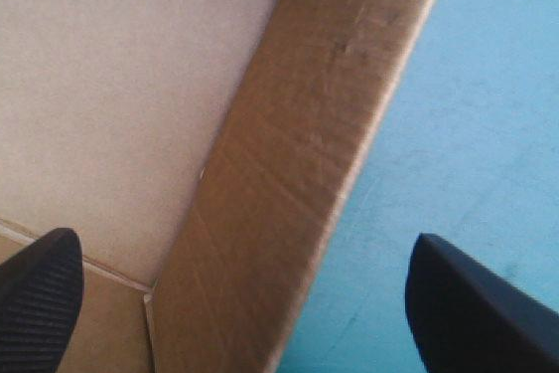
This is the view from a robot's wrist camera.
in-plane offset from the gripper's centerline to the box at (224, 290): 0.6 cm to the left / 2.3 cm down
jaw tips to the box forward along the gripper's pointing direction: 2.0 cm
